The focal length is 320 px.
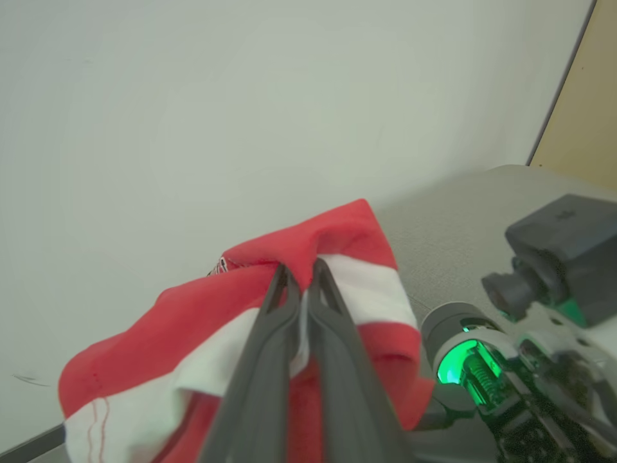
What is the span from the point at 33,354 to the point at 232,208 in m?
0.37

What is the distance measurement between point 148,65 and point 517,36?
114.9cm

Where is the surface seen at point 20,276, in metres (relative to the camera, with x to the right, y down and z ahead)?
(-0.378, 0.060, 0.400)

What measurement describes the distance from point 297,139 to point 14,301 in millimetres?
497

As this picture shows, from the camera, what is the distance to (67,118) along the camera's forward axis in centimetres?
35.9

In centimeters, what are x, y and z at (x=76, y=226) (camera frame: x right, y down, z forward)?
(-31.3, -0.7, 41.7)

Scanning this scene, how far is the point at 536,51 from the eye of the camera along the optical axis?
112.4cm

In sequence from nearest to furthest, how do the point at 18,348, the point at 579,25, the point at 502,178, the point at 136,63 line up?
the point at 136,63, the point at 18,348, the point at 502,178, the point at 579,25

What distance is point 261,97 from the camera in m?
0.51

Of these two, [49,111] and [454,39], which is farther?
[454,39]

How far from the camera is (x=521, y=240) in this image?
99 millimetres

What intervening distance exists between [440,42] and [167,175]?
2.308 feet

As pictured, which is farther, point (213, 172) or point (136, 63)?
point (213, 172)

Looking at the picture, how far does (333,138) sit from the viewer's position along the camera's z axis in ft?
2.15

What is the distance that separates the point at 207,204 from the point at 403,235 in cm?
35.0

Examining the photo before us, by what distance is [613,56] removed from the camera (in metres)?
1.23

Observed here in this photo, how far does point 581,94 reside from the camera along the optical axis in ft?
4.46

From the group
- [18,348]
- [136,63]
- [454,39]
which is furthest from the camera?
[454,39]

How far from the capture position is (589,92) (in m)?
1.34

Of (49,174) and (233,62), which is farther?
(233,62)

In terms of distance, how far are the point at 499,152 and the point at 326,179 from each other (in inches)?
41.28

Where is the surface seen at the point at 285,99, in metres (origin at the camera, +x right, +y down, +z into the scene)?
(-0.040, -0.229, 0.537)

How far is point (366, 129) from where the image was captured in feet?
2.32
